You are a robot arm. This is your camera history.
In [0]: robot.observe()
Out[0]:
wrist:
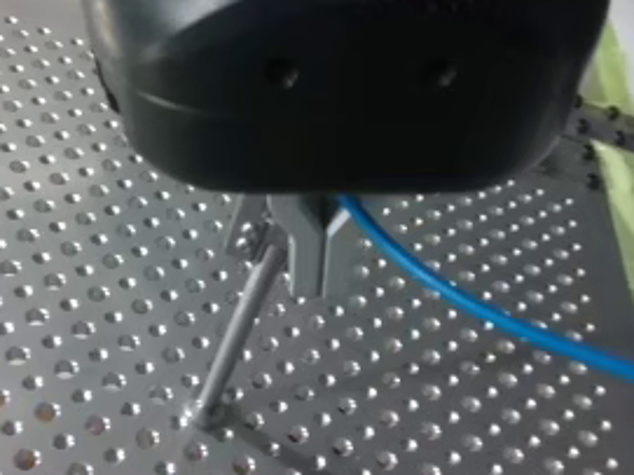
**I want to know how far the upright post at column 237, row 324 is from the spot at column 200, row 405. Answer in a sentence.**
Measured point to point, the upright post at column 237, row 324 and the spot at column 200, row 405 are 0.058 meters apart.

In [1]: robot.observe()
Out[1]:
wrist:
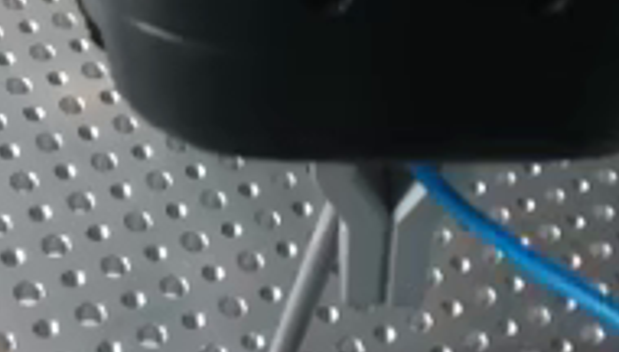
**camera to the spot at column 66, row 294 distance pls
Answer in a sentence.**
Looking through the camera, the spot at column 66, row 294 is about 0.307 meters away.

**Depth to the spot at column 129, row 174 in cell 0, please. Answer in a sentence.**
The photo places the spot at column 129, row 174 in cell 0 at a depth of 0.365 meters.

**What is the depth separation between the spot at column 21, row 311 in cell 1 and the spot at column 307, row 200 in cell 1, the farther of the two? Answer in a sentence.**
Relative to the spot at column 21, row 311 in cell 1, the spot at column 307, row 200 in cell 1 is further back by 0.054 meters.

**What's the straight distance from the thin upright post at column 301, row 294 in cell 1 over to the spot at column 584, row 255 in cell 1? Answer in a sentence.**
The thin upright post at column 301, row 294 in cell 1 and the spot at column 584, row 255 in cell 1 sit about 0.144 meters from each other.

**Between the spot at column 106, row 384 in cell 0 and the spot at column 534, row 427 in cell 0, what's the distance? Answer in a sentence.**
The direct distance between the spot at column 106, row 384 in cell 0 and the spot at column 534, row 427 in cell 0 works out to 0.199 meters.

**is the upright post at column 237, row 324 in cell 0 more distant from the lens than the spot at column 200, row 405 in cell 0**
No.

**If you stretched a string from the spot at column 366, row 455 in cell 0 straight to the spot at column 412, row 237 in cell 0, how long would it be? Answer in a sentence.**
The Euclidean distance from the spot at column 366, row 455 in cell 0 to the spot at column 412, row 237 in cell 0 measures 0.137 meters.

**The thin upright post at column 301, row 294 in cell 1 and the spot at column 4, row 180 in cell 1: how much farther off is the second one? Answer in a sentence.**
Compared with the thin upright post at column 301, row 294 in cell 1, the spot at column 4, row 180 in cell 1 is farther from the lens by 0.064 meters.

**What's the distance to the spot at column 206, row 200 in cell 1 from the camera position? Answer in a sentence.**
From where the picture was taken, the spot at column 206, row 200 in cell 1 is about 0.347 meters away.

